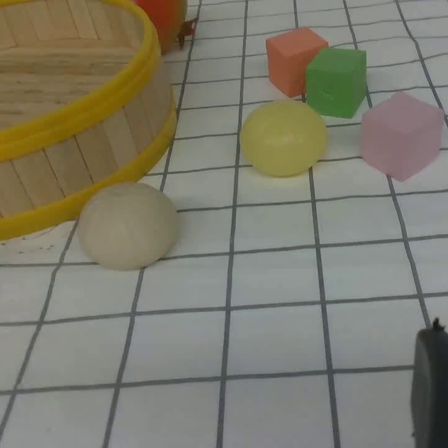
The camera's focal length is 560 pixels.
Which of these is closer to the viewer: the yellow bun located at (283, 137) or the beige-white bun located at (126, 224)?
beige-white bun
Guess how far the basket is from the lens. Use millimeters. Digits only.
318
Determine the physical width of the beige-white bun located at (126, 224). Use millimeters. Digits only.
55
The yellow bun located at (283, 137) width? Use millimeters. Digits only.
55
